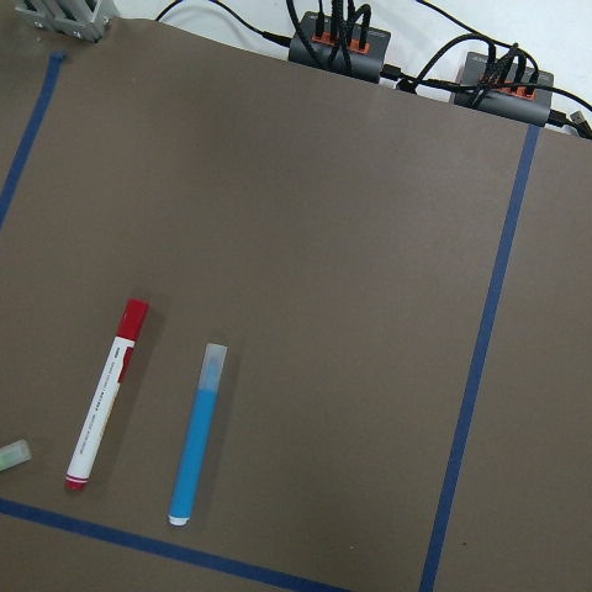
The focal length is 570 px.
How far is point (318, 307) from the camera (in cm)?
45.4
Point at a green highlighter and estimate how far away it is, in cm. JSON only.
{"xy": [6, 456], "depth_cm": 41.6}
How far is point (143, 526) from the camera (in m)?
0.420
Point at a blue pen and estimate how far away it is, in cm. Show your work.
Location: (181, 505)
Edge pixels: (177, 524), (217, 345)
Apparent size = √((217 − 177)² + (524 − 345)²) = 183 px
Real size ≈ 13.2 cm
Distance = focal length × real size / apparent size = 570 × 13.2 / 183 = 41.1 cm
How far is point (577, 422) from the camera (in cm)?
44.9
